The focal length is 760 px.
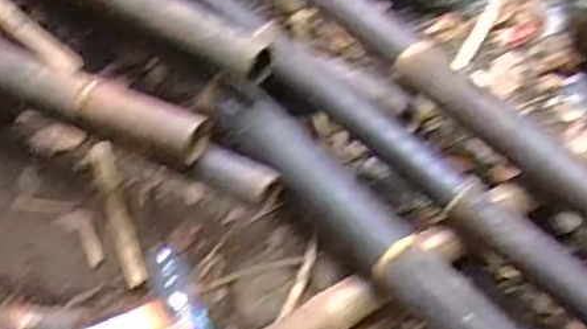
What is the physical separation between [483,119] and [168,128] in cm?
56.5

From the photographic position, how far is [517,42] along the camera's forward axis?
160.2cm

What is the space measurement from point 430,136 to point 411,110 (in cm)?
6.4

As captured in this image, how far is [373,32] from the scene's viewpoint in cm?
152.3

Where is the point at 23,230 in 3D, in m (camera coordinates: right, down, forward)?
(-0.501, 0.123, 1.413)

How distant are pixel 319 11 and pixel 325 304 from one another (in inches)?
26.62

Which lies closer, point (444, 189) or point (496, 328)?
point (496, 328)

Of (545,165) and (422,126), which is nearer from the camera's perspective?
(545,165)

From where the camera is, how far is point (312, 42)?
1636mm

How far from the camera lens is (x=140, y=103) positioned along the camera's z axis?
1263 millimetres

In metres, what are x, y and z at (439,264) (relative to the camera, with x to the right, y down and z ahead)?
(0.232, 0.159, 1.203)

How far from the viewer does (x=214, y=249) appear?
4.554 feet

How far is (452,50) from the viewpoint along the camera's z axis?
163.1 cm

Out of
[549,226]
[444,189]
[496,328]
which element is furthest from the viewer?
[549,226]

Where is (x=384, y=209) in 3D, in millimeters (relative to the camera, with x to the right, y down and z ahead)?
(164, 82, 1379)

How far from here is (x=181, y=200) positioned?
4.648 ft

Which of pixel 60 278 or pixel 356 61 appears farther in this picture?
pixel 356 61

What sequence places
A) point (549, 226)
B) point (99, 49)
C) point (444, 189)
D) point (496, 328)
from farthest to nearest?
1. point (99, 49)
2. point (549, 226)
3. point (444, 189)
4. point (496, 328)

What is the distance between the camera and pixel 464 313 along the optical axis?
1202 mm

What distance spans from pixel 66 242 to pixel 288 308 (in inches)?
16.98

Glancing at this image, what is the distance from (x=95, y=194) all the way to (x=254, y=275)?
13.60 inches

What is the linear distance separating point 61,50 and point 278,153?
53.1 centimetres

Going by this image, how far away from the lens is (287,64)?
1.464m
